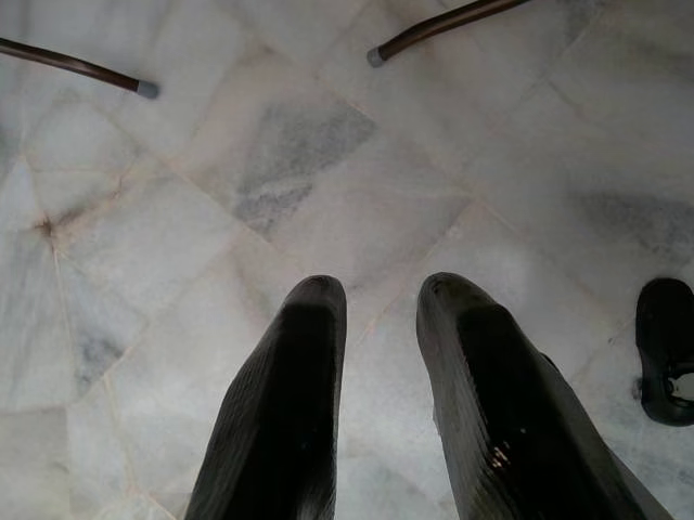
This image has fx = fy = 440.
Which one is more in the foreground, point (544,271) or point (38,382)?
Point (544,271).
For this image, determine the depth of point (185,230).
About 0.742 m.
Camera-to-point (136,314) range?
About 0.758 m.
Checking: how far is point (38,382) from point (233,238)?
About 0.460 m.
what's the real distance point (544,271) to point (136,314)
About 0.669 m.
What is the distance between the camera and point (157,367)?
About 0.748 m.
